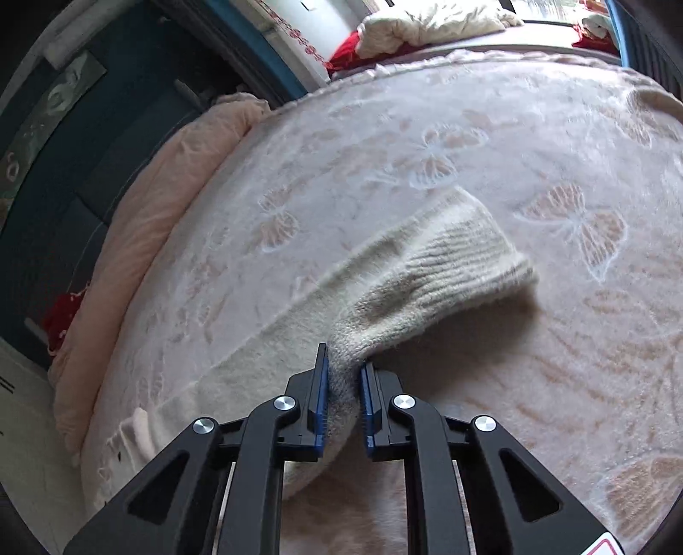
Tell me the distance from the camera to the spot at pixel column 522, row 144. Report lengths in centimetres. Tell me briefly.

Estimated at 12.6 centimeters.

depth of the spot at pixel column 319, row 191
Report lengths in centimetres. Tell me briefly.

Around 22.6 centimeters.

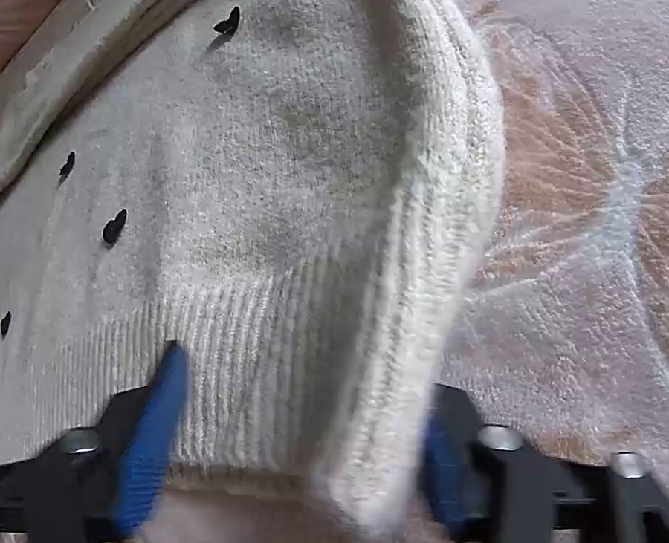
Tell me the distance from the camera to the spot at pixel column 183, row 494. Report lengths in centimetres. Tell me briefly.

Estimated at 13.1 centimeters.

depth of the spot at pixel column 91, row 403
Report lengths in centimetres. Tell me briefly.

Around 16.0 centimeters.

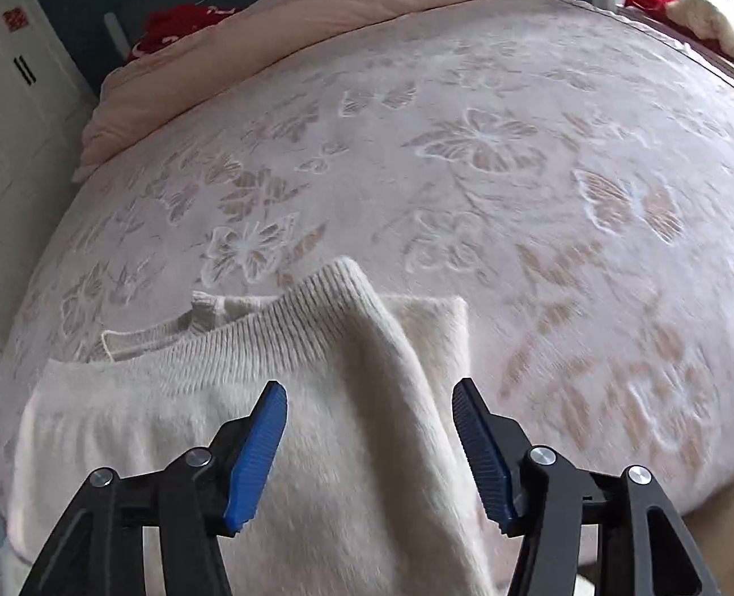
Tell me the distance from the camera to the spot at pixel column 344, row 79. Report lengths in centimetres. Tell me briefly.

Estimated at 49.5 centimeters.

depth of the spot at pixel column 554, row 344
Report lengths in centimetres. Tell me briefly.

Around 17.6 centimeters.

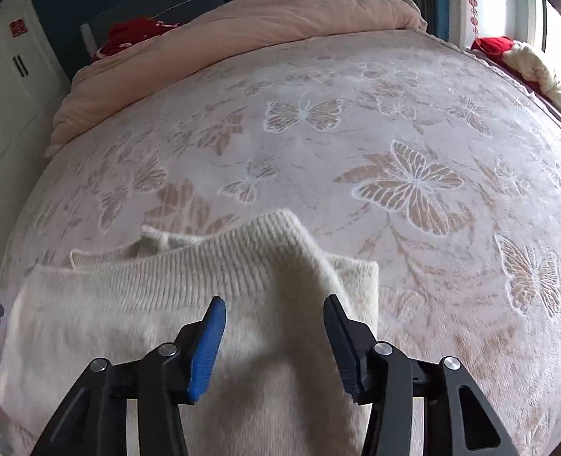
Tell me the distance from the camera to the spot at pixel column 375, row 190. Report lengths in centimetres. Tell me briefly.

Estimated at 20.2 centimeters.

depth of the spot at pixel column 192, row 244
Report lengths in centimetres. Tell me briefly.

Around 18.5 centimeters.

